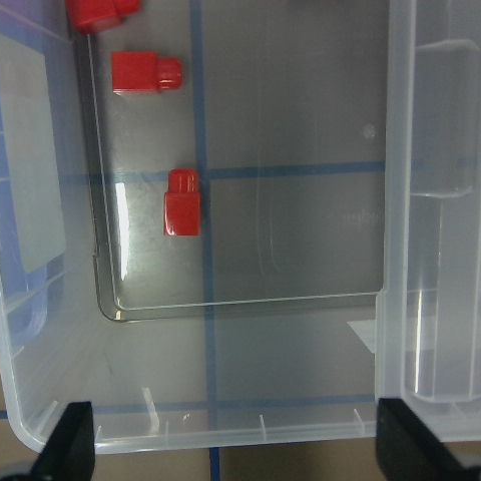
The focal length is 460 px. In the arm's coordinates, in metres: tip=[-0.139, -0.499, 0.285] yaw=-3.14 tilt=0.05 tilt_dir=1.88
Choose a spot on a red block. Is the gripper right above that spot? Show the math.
Red block: at (183, 195)
Spot straight below the gripper: (206, 254)
Error right in the picture: about -0.020 m
Error up in the picture: about 0.060 m
Picture right, in the arm's axes = (cos(yaw), sin(yaw)) = (cos(-3.14), sin(-3.14)) = (-1.000, -0.002)
Picture up, in the arm's axes = (-sin(yaw), cos(yaw)) = (0.002, -1.000)
Move = error right * picture right + error up * picture up = -0.020 * (-1.000, -0.002) + 0.060 * (0.002, -1.000) = (0.020, -0.060) m
Goal = tip + move = (-0.139, -0.499) + (0.020, -0.060) = (-0.119, -0.559) m
Length of the move = sqrt(0.020^2 + (-0.060)^2) = 0.063 m
Lined up (within 0.02 m)? 0.063 >= 0.02, so no
